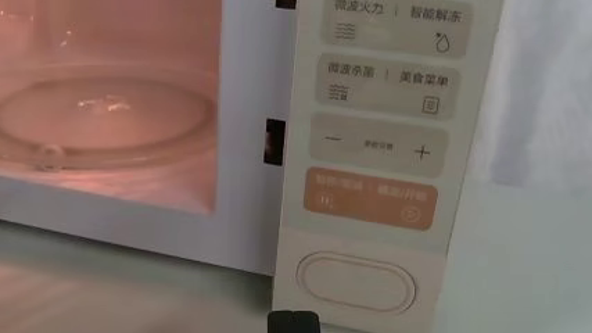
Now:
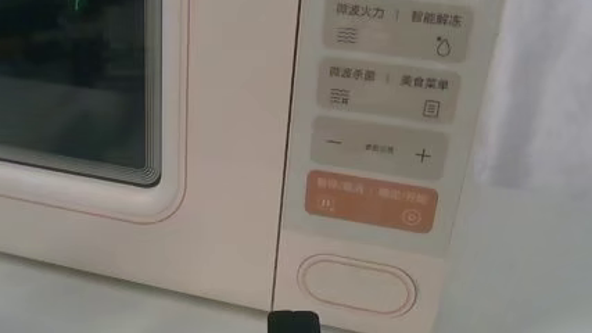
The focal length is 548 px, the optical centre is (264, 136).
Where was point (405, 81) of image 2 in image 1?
[404, 77]
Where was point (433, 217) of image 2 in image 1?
[432, 214]
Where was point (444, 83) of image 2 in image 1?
[443, 80]
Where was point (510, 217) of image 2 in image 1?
[510, 214]
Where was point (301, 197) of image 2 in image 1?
[300, 194]
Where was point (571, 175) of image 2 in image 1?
[571, 173]
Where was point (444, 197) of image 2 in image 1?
[443, 195]
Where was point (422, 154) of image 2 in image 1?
[421, 151]
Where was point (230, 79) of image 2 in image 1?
[229, 76]
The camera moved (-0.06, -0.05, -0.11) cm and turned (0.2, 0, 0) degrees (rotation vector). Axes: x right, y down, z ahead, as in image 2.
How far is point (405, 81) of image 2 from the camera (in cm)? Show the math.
Same point in image 1: (404, 77)
Lens distortion: small
Corrected for the turn = (404, 77) rotated by (-0.2, 0, 0) degrees = (404, 79)
Parallax in y = 79 - 81 = -2 px, too small to triangulate
Depth by eye ~ 22.4 cm
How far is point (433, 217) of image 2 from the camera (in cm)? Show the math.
Same point in image 1: (432, 214)
Lens distortion: small
Corrected for the turn = (432, 214) rotated by (-0.2, 0, 0) degrees = (432, 216)
Parallax in x = 432 - 433 = -1 px, too small to triangulate
Depth by eye ~ 24.1 cm
